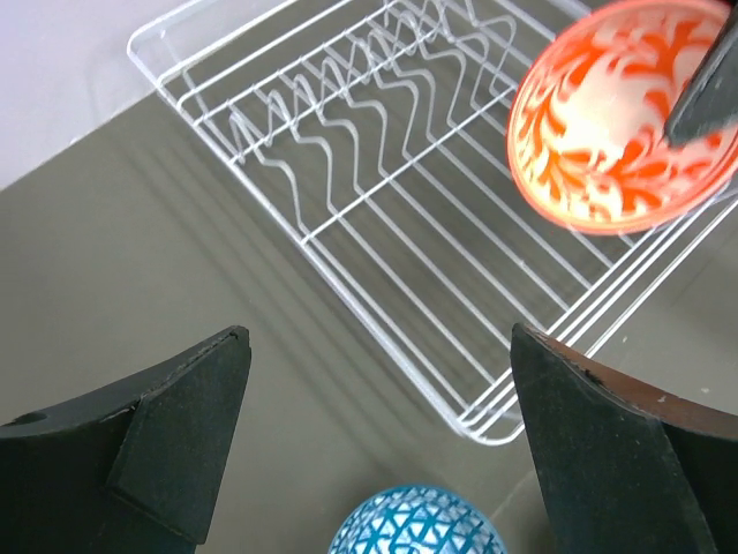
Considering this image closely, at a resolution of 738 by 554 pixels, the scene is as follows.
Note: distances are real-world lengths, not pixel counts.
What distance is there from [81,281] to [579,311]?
1.443ft

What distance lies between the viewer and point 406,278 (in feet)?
1.308

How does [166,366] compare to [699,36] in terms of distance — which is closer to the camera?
[166,366]

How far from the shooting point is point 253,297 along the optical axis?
39.2cm

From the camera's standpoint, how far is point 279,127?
45.0cm

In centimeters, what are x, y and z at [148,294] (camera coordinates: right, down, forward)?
(-19.9, 1.5, 39.3)

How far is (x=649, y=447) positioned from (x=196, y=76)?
0.528 meters

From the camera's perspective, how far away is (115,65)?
1.433 ft

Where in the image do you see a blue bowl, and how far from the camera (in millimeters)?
(415, 529), 308 millimeters

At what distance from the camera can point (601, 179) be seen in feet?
0.866

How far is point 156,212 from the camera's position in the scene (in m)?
0.422

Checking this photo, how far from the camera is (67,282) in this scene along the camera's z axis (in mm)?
397

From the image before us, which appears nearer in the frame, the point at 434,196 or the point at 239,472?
the point at 239,472

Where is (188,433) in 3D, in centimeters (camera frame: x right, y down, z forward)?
(-4.3, 3.6, 10.3)

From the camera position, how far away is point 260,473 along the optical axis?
1.120 feet

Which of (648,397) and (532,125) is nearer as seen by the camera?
(648,397)

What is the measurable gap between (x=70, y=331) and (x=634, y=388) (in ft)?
1.400

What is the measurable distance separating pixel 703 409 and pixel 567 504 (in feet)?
0.131
